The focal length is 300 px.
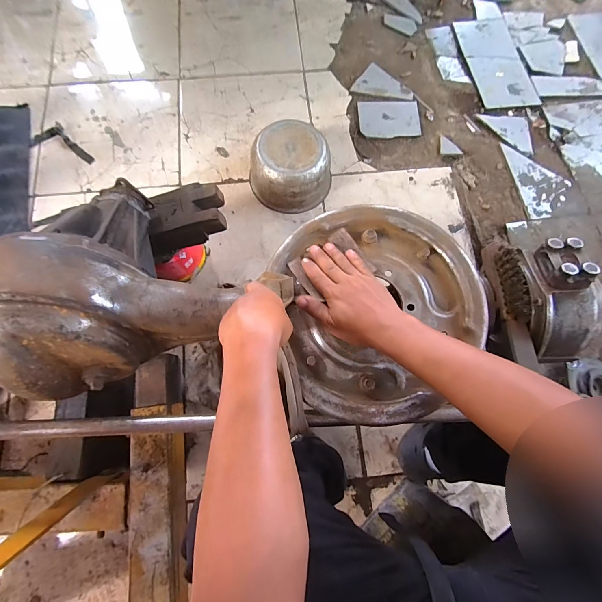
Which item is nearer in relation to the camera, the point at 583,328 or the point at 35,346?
the point at 35,346

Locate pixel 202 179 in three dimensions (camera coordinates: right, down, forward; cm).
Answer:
(-28.5, -35.0, 87.7)

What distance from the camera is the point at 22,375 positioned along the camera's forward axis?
36.7 centimetres

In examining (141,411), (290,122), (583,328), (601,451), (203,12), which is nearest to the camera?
(601,451)

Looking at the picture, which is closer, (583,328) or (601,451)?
(601,451)

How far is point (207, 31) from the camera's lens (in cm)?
101.0

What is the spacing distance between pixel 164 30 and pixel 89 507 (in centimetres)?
133.9

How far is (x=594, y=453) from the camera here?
25.4 cm

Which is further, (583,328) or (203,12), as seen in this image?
(203,12)

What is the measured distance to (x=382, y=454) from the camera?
69.7 centimetres

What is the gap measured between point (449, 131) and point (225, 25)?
2.687 ft

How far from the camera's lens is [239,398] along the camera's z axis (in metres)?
0.263

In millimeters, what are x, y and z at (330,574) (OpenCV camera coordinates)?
(28, 259, 287)

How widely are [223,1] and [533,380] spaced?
4.641 feet

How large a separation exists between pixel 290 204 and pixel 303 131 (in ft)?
0.599

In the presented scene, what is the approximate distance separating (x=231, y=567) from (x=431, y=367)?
0.805 feet

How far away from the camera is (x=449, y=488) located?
26.77 inches

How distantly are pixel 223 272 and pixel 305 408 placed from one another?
51.5cm

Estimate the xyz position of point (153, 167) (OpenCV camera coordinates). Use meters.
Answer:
(-0.425, -0.385, 0.877)

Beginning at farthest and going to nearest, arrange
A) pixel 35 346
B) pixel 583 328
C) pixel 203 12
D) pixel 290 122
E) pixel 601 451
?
pixel 203 12
pixel 290 122
pixel 583 328
pixel 35 346
pixel 601 451

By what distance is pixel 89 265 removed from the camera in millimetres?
388

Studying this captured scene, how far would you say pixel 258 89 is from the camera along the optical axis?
0.961 meters

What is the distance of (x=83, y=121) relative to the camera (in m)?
0.901
